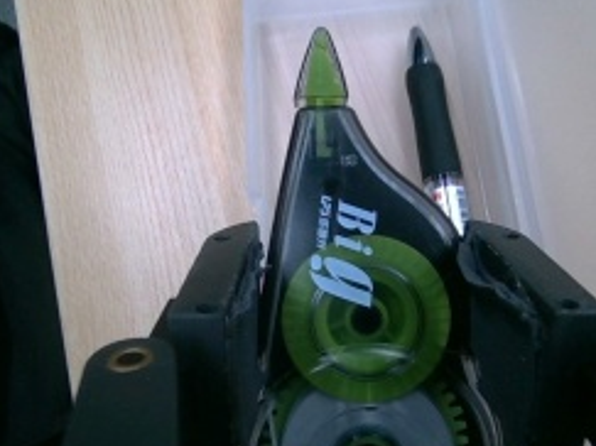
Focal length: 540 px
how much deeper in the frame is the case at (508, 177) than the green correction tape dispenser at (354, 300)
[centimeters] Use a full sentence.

Relative to the green correction tape dispenser at (354, 300), the case at (508, 177) is further back by 7 cm.

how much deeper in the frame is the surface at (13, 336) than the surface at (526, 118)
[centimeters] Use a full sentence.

Relative to the surface at (526, 118), the surface at (13, 336) is further back by 3 cm.

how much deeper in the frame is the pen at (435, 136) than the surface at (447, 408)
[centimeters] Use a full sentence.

Relative to the surface at (447, 408), the pen at (435, 136) is further back by 8 cm.

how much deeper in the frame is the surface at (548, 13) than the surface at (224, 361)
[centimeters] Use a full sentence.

Relative to the surface at (224, 361), the surface at (548, 13) is further back by 11 cm.

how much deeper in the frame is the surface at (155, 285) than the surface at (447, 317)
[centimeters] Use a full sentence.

Relative to the surface at (447, 317), the surface at (155, 285) is further back by 8 cm.

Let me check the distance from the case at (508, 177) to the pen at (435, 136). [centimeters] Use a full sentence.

The segment joining the case at (508, 177) and the pen at (435, 136) has a length of 3 cm.

